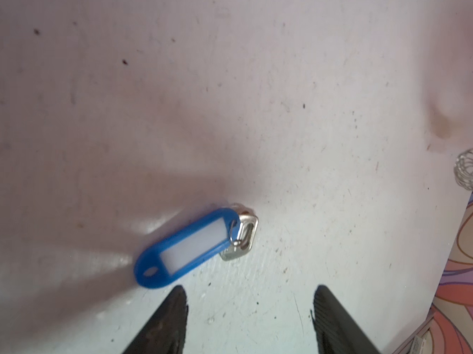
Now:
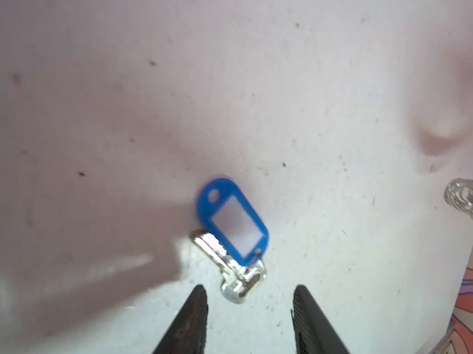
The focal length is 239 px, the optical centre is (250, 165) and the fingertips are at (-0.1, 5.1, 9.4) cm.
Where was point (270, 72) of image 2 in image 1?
[300, 5]
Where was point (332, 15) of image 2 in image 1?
out of view
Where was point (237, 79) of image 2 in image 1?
[271, 4]
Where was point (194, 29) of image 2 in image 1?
out of view
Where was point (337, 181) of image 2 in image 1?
[348, 136]
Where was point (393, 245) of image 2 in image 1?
[389, 216]
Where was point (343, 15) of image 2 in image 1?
out of view
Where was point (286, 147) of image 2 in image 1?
[307, 88]
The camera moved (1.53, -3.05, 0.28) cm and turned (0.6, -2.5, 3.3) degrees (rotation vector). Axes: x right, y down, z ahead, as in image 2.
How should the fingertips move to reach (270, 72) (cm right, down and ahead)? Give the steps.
Same point in image 1: (300, 5)
Lens distortion: small
Corrected for the turn = (300, 5) rotated by (-0.6, 2.5, -3.3) degrees = (301, 4)
Shift in y = 4 - 72 = -68 px
Pixels from centre = 4 - 165 = -161 px
Depth = (focal length * move down - pixels from centre * move ahead) / shift = (239 * (-3.05) - (-161) * 0.28) / (-68) = (-728.95 - (-45.08)) / (-68) = -683.87 / (-68) = 10.1 cm
Right of the camera: about 0.8 cm
Down from the camera: about -3.7 cm
Offset = (right, down, depth) - fingertips = (0.8, -3.7, 10.1) - (-0.1, 5.1, 9.4) = (0.9, -8.8, 0.7) cm
Between the fingers? no
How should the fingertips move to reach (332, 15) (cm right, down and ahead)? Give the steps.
Same point in image 1: out of view, so can't triangulate
Depth by eye: about 12.3 cm
Right of the camera: about 4.2 cm
Down from the camera: about -7.3 cm
Offset = (right, down, depth) - fingertips = (4.2, -7.3, 12.3) - (-0.1, 5.1, 9.4) = (4.3, -12.4, 2.9) cm
Between the fingers? no
